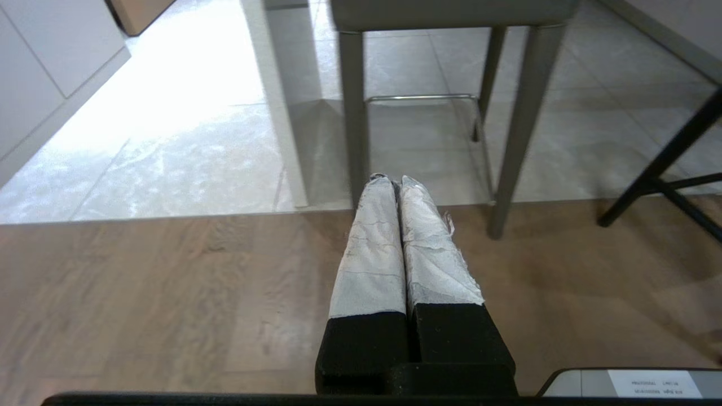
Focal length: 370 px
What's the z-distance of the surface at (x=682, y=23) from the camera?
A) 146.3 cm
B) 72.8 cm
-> A
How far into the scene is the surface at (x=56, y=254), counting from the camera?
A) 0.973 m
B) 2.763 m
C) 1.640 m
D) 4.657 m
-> A
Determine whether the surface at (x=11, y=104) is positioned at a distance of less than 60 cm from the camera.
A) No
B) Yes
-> A
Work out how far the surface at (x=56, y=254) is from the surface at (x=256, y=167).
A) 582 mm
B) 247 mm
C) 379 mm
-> A
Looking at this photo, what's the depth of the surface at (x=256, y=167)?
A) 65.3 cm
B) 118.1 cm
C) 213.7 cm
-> B
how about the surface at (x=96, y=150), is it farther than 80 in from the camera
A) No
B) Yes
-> A
